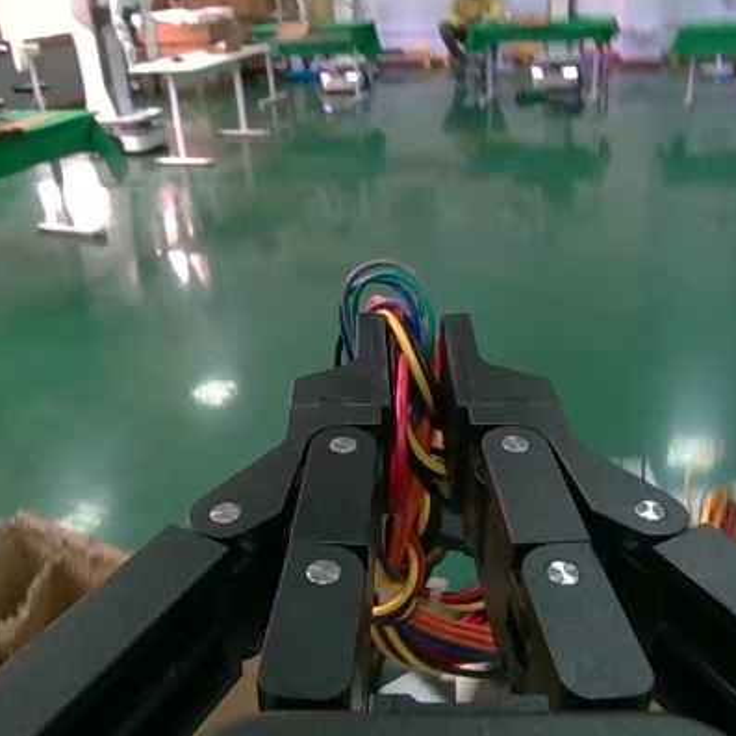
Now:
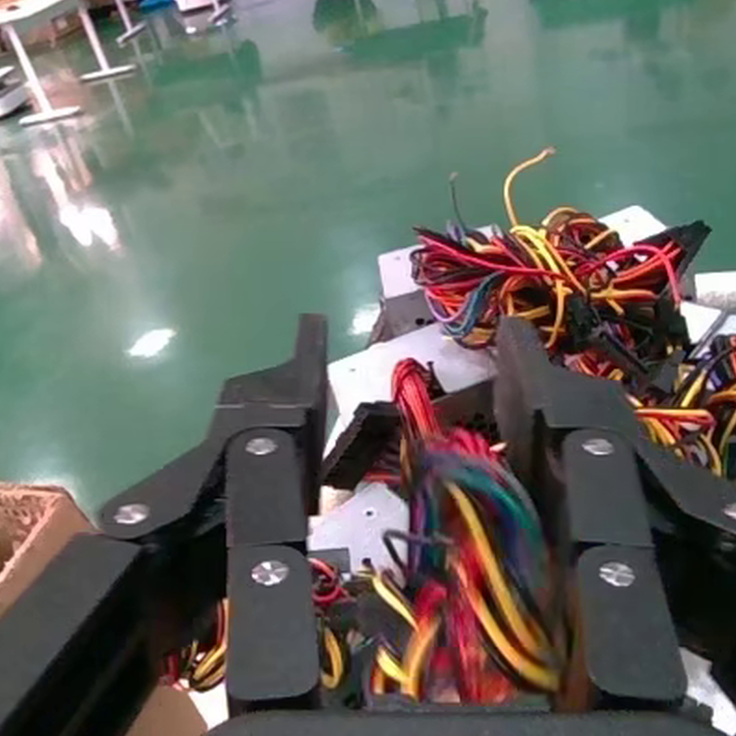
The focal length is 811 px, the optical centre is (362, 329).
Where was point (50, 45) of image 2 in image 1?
[197, 94]
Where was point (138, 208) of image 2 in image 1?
[239, 261]
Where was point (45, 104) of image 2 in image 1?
[182, 150]
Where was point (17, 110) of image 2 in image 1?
[155, 149]
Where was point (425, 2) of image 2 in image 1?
[554, 130]
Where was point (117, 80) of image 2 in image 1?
[251, 141]
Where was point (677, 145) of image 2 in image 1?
out of view
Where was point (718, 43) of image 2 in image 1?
out of view
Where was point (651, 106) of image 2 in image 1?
out of view
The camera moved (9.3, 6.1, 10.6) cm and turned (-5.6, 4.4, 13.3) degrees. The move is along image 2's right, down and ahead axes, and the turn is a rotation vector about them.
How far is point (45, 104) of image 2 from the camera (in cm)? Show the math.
Same point in image 1: (182, 150)
Lens distortion: small
Without the rotation = (182, 150) rotated by (5.6, -4.4, -13.3) degrees = (63, 117)
Parallax in x = 63 - 45 = 18 px
Pixels from centre = 63 - 362 = -299 px
Depth = (focal length * move right - pixels from centre * move ahead) / parallax = (811 * 9.3 - (-299) * 10.6) / 18 = (7542.3 - (-3169.4)) / 18 = 10711.7 / 18 = 595.1 cm
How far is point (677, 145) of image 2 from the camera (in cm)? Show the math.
Same point in image 1: out of view, so can't triangulate
Estimated depth ≈ 323.9 cm
